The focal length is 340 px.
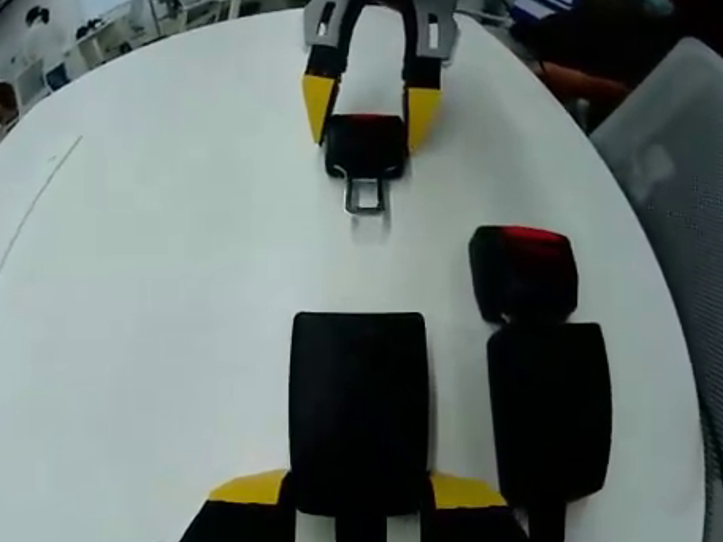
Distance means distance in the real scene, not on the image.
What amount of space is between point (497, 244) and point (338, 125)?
0.408ft

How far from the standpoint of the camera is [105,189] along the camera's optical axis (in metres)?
0.219

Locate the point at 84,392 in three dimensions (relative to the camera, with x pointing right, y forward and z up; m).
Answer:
(-0.156, 0.131, -0.063)

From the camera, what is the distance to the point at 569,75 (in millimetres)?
451

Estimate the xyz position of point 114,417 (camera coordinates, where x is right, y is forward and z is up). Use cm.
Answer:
(-12.8, 12.6, -7.2)

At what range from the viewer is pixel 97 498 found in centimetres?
10.1

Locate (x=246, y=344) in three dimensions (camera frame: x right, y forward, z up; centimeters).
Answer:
(-5.5, 15.0, -3.4)

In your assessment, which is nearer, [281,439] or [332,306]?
[281,439]

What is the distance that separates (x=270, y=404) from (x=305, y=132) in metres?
0.196

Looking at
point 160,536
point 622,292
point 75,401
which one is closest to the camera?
point 160,536

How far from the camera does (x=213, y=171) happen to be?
8.56 inches

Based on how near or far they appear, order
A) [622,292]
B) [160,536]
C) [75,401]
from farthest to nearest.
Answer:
[622,292], [75,401], [160,536]

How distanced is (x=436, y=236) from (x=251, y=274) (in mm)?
104

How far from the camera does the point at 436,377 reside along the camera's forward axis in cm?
14.3

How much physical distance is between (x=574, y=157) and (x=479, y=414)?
0.786 ft

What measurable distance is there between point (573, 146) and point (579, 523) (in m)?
0.294

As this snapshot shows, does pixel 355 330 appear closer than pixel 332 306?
Yes

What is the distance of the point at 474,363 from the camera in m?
0.147

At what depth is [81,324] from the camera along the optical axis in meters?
0.154

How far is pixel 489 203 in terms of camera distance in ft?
0.662

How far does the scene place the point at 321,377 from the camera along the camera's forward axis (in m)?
0.106

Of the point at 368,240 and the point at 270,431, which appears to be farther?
the point at 368,240

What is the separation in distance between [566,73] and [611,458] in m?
0.623
